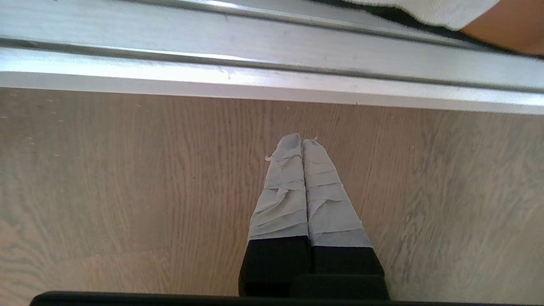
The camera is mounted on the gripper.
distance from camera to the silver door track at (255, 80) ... 0.258 m
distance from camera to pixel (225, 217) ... 0.382 m
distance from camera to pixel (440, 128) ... 0.445 m
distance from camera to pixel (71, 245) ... 0.328 m
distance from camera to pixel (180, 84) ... 0.242 m
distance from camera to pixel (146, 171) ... 0.326 m
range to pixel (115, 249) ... 0.348 m
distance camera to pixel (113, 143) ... 0.303 m
